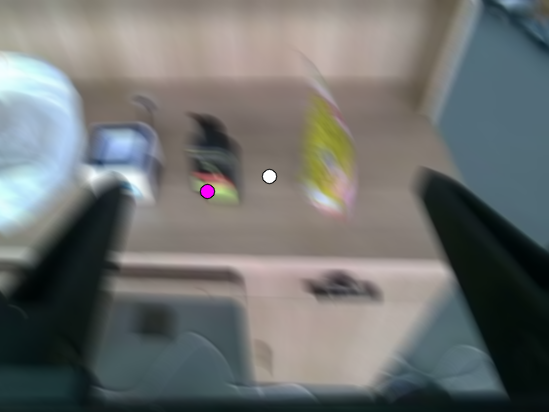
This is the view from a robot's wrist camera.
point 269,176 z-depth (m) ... 0.644
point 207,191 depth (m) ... 0.588
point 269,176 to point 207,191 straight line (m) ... 0.115
